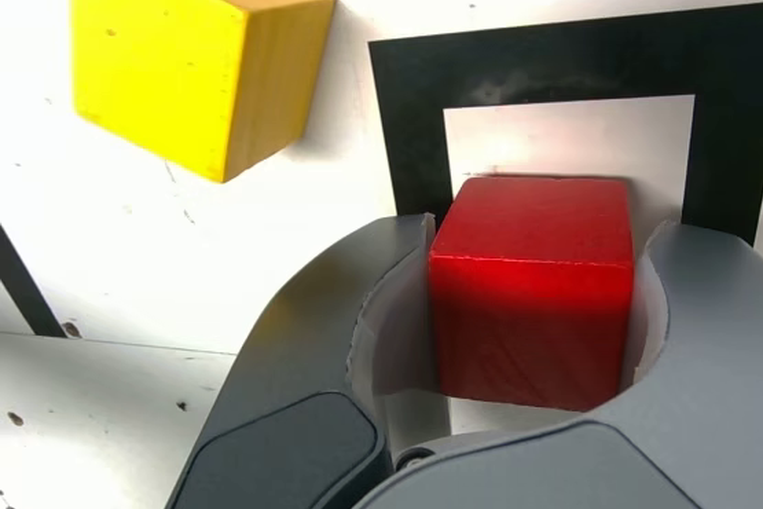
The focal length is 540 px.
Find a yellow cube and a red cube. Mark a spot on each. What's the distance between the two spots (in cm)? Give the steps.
Yellow cube: at (194, 51), depth ≈ 10.9 cm
Red cube: at (535, 285), depth ≈ 10.4 cm
Offset in the image plane ≈ 8.4 cm
Depth offset = 10.9 − 10.4 = 0.5 cm
Straight-line distance = √(offset in the image plane² + depth offset²) = √(8.4² + 0.5²) = 8.4 cm
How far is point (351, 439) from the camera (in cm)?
6.8
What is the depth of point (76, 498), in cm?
32.5
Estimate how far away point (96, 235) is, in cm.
20.2
